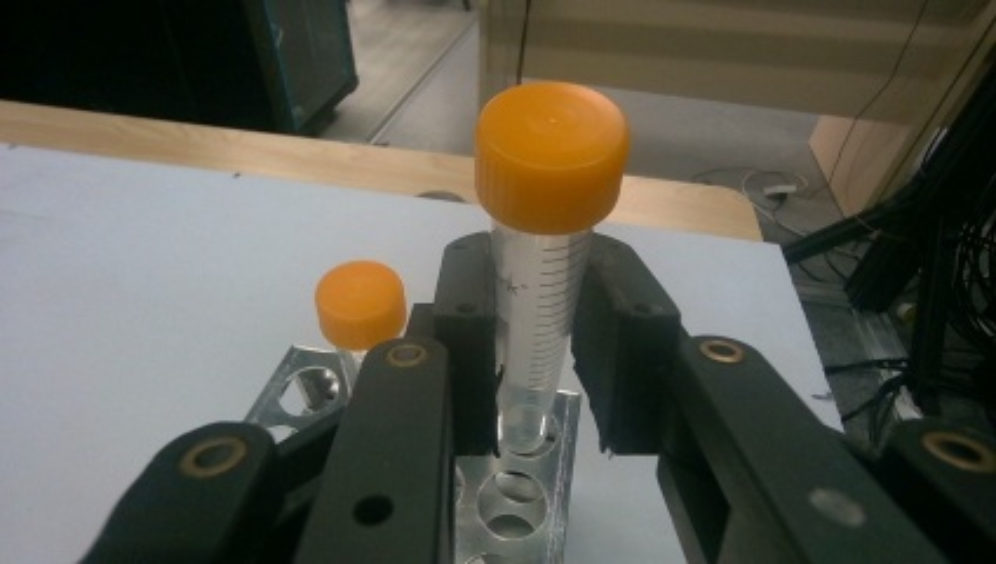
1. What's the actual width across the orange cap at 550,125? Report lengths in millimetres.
Somewhere near 17 mm.
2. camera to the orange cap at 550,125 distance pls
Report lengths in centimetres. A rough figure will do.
6 cm from the camera.
